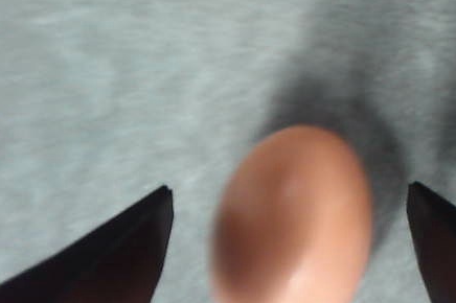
Prompt: What two moves in the plane perpendicular to the gripper's axis would put the TCP in line with the egg in cm? Number only. Positive means right and up.
Response: 0.0, -0.4

Prompt: Camera distance of the egg in cm? Number only.
Response: 11.6

